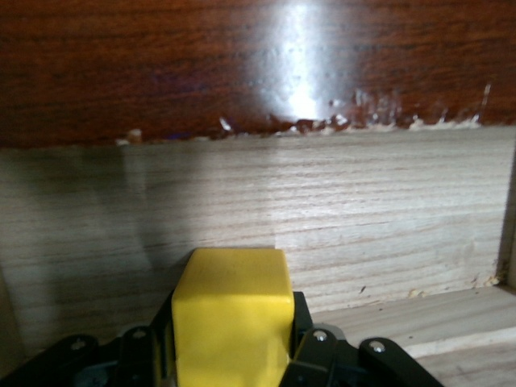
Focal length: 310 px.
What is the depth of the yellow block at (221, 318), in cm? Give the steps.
Physical size ≈ 4.9 cm
Opposite edges: (172, 318), (293, 318)
Apparent size = 293 − 172 = 121 px
Distance from the camera = focal length × physical size ÷ apparent size = 310 × 4.9 ÷ 121 = 12.6 cm
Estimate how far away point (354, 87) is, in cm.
7.7
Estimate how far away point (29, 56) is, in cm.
6.5
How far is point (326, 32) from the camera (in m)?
0.074
